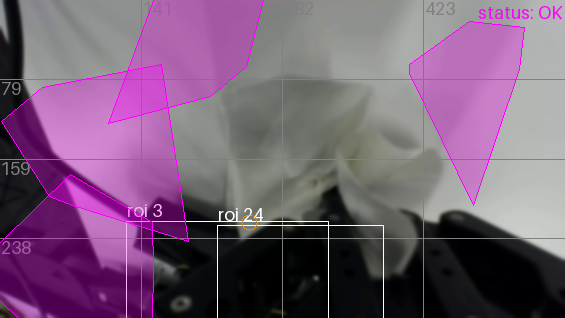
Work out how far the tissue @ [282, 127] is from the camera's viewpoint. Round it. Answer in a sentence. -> The camera is 16 cm from the tissue @ [282, 127].
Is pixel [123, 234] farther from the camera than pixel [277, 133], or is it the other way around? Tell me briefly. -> Probably pixel [123, 234].
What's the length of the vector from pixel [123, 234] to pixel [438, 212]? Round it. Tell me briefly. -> Close to 25 cm.
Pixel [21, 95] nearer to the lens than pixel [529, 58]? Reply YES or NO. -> NO
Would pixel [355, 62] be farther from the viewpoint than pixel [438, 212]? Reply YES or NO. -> NO
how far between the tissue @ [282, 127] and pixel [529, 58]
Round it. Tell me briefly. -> Around 10 cm, point to point.
